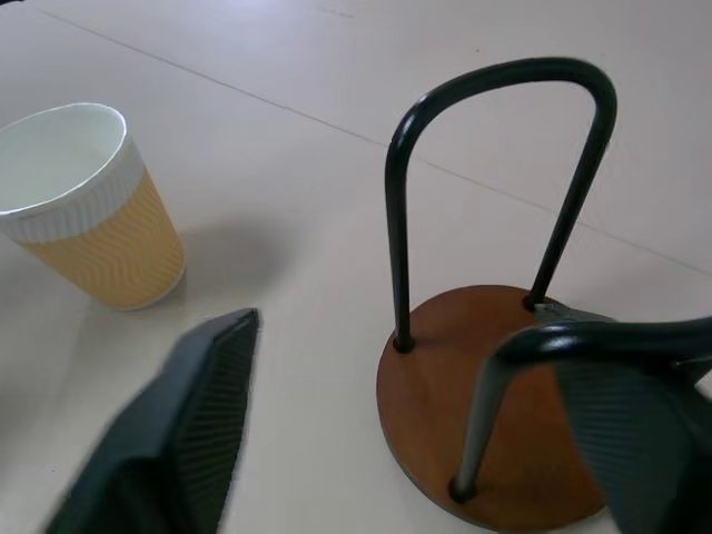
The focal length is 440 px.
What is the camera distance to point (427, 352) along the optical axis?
20.7 centimetres

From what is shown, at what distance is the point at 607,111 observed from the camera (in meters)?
0.12

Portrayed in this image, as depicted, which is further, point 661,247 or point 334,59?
point 334,59

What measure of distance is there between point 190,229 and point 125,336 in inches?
3.06

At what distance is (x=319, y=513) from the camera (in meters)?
0.17

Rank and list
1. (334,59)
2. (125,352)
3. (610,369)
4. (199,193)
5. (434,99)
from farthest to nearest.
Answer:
(334,59) → (199,193) → (125,352) → (434,99) → (610,369)

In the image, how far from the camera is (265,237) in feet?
0.89

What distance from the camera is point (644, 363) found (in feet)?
0.23

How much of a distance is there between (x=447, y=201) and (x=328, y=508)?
0.605 ft

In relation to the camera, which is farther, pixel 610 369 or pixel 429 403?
pixel 429 403

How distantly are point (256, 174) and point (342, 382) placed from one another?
167 millimetres

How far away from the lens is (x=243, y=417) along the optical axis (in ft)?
0.28

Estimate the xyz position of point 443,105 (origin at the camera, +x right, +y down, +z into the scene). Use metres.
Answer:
(0.023, -0.041, 0.109)

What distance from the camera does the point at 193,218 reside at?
284 mm

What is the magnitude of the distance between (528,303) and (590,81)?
12.7 centimetres

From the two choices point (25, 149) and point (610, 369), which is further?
point (25, 149)

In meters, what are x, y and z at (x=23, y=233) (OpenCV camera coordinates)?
(-0.138, -0.015, 0.183)

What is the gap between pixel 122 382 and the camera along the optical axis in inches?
8.61

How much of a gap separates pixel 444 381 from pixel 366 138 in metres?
0.19

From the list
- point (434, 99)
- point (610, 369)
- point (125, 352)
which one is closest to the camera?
point (610, 369)

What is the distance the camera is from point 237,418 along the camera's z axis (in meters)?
0.08

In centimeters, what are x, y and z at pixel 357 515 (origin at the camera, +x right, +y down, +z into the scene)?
(0.3, 9.9, 17.4)

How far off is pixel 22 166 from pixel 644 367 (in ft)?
0.85
